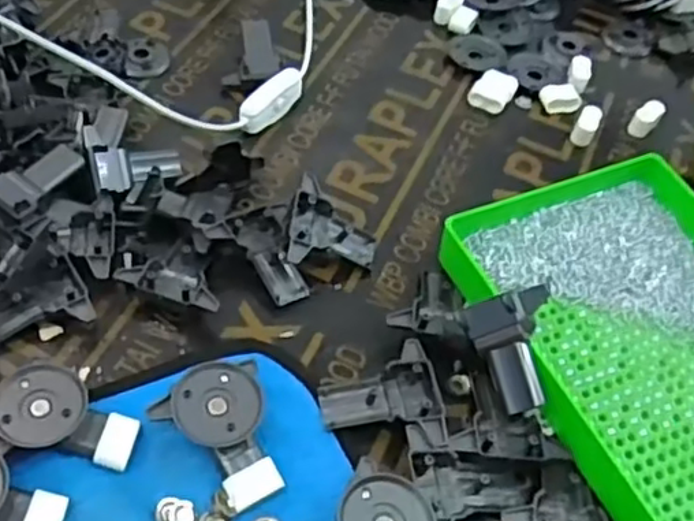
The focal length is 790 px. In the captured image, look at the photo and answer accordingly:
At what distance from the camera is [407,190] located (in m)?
0.508

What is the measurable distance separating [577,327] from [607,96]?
0.229 metres

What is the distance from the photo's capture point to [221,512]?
35.6 cm

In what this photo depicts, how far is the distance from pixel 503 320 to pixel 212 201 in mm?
185

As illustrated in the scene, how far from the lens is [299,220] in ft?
1.476

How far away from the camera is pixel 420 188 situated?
51.2 centimetres

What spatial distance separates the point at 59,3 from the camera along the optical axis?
0.576 metres

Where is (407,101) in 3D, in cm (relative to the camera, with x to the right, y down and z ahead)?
(4.2, -11.2, 56.1)

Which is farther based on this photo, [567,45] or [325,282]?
[567,45]

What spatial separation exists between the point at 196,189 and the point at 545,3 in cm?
35.4

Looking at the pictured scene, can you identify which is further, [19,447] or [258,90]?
[258,90]

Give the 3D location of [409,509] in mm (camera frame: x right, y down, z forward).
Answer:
(27, 109, 349)

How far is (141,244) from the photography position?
1.404ft

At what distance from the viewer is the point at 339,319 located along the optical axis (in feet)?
1.447

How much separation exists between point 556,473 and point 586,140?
25.3cm

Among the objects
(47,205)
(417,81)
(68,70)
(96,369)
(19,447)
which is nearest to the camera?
(19,447)

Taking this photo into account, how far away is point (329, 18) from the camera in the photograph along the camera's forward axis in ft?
2.005

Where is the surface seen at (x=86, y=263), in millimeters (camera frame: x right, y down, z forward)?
(-141, 1, 414)

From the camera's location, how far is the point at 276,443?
382mm

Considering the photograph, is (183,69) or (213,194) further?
(183,69)

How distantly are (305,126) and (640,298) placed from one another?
234 mm

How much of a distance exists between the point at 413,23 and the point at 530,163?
0.166m

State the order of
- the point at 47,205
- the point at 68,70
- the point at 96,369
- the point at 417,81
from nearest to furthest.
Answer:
the point at 96,369 < the point at 47,205 < the point at 68,70 < the point at 417,81
